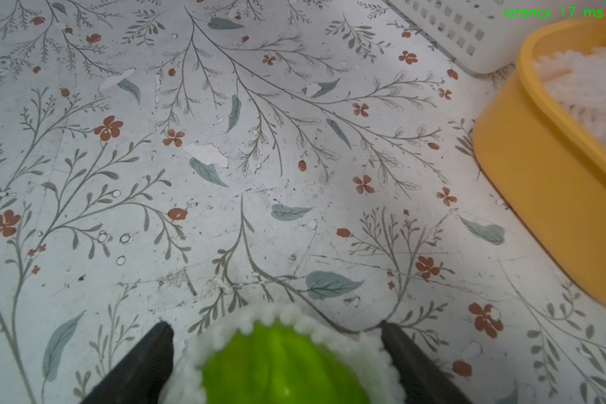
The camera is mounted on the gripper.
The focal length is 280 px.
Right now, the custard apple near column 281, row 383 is 1.9 centimetres from the gripper tips.
